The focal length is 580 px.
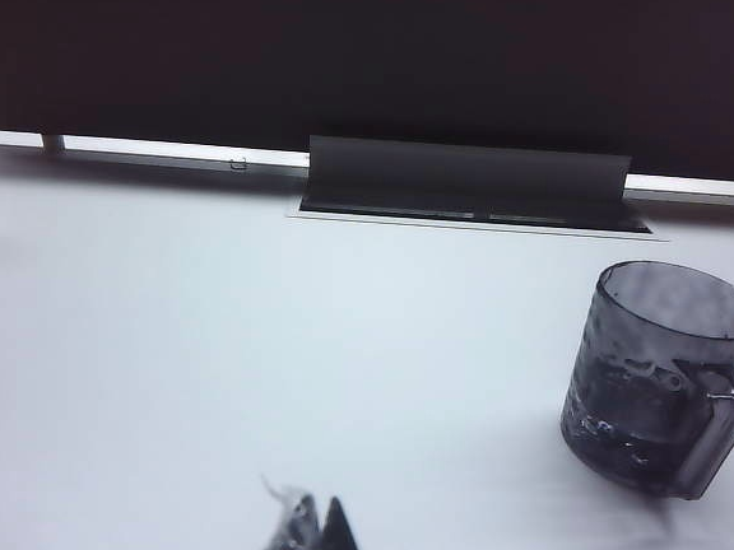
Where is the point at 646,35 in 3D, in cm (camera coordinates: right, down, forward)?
(28.6, -24.6, 59.7)

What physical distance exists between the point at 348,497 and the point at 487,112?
0.486 metres

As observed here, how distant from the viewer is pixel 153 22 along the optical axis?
0.615 m

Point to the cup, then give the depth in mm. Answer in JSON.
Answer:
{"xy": [663, 376], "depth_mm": 268}

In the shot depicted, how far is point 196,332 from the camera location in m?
0.398

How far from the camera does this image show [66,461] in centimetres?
29.3

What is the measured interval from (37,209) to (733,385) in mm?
578

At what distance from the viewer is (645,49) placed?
605 millimetres

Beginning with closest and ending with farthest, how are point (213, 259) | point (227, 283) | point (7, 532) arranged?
point (7, 532) < point (227, 283) < point (213, 259)

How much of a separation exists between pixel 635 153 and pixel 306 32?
1.279 ft

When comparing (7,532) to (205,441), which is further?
(205,441)

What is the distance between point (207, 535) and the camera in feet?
0.854

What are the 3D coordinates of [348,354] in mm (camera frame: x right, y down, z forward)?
(-12, 54, 387)

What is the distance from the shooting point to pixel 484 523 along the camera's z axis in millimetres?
274

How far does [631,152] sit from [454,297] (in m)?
0.344

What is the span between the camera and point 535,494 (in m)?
0.292

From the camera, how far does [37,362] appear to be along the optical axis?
36.1 cm
